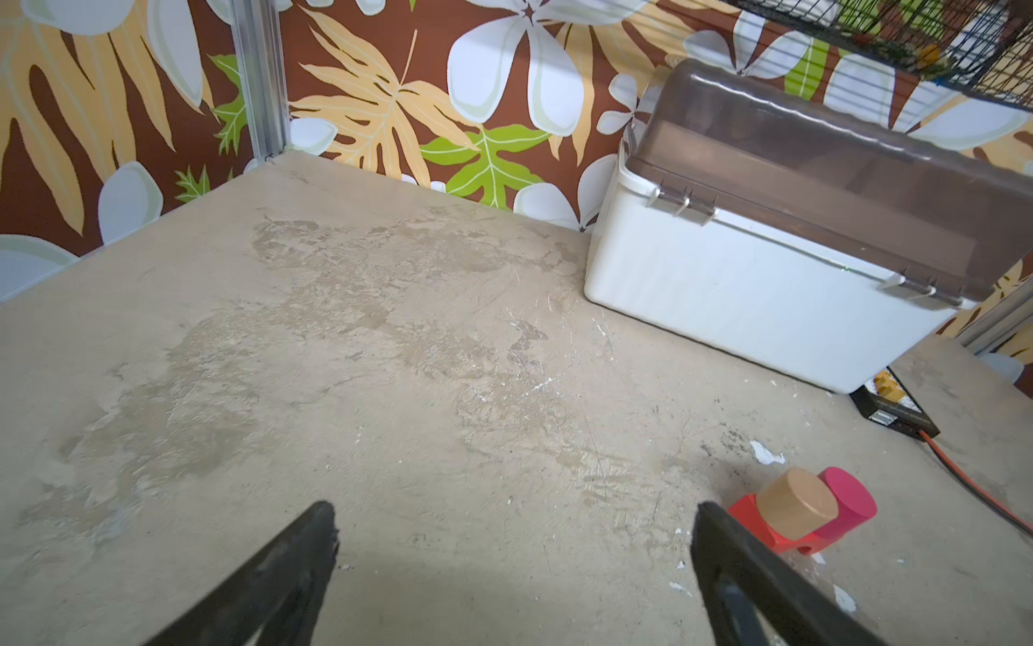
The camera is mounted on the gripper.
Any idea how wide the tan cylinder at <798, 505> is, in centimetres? 4.0 cm
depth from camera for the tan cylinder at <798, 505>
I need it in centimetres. 20.8 cm
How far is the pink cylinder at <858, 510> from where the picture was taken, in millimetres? 211 mm
